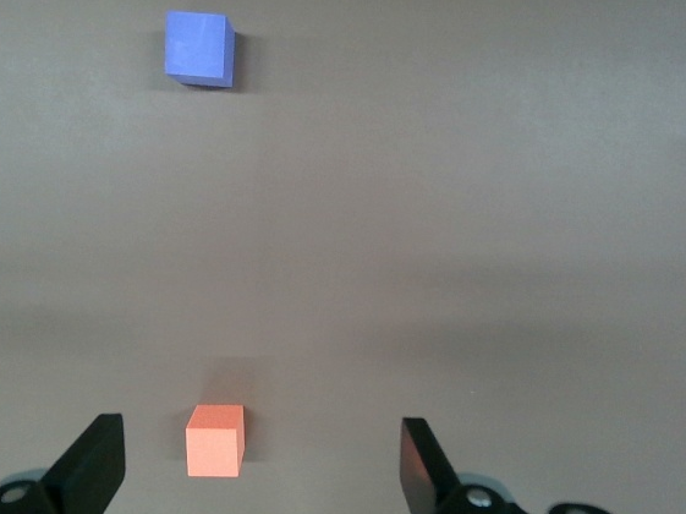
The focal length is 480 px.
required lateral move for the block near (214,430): left
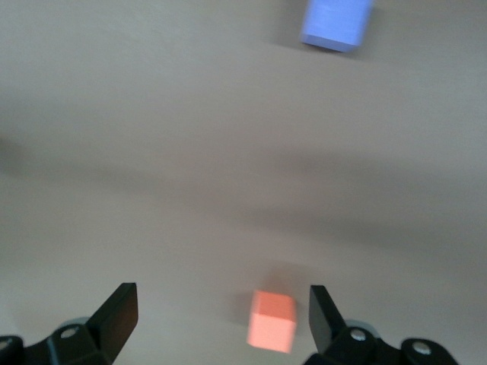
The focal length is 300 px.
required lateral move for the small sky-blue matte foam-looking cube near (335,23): right
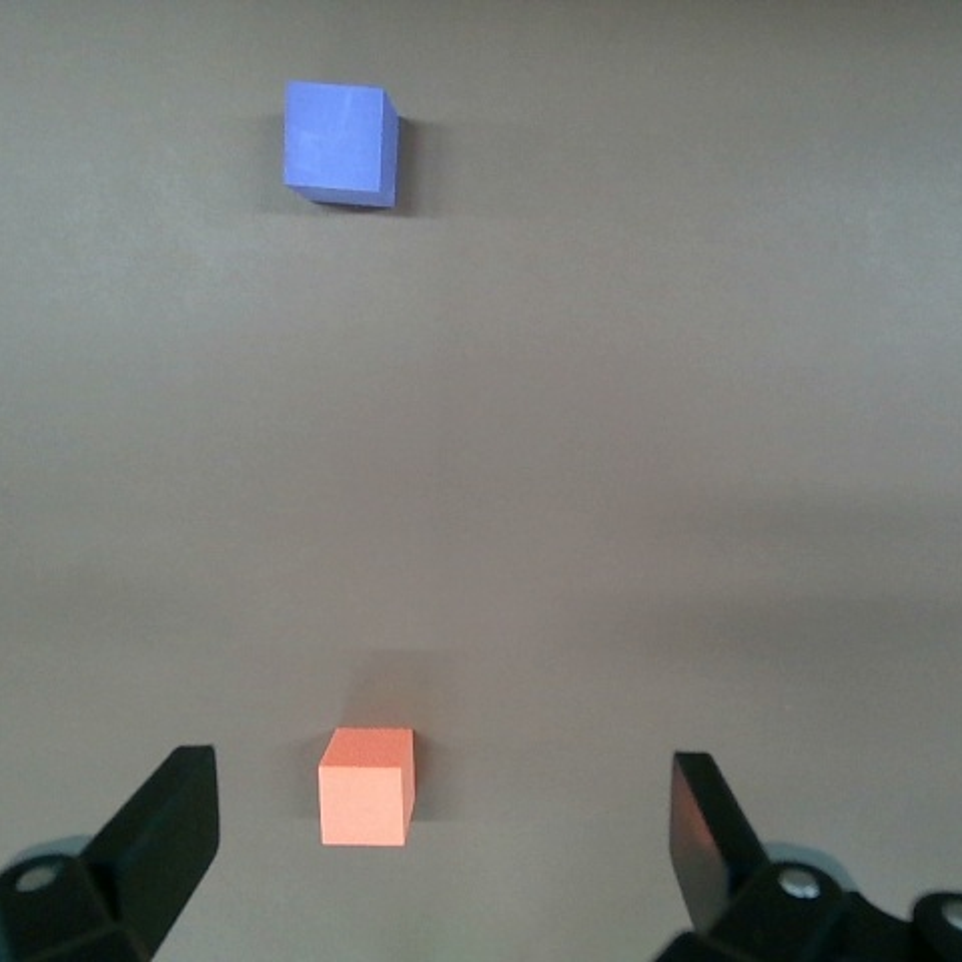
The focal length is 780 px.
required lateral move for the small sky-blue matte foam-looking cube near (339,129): left
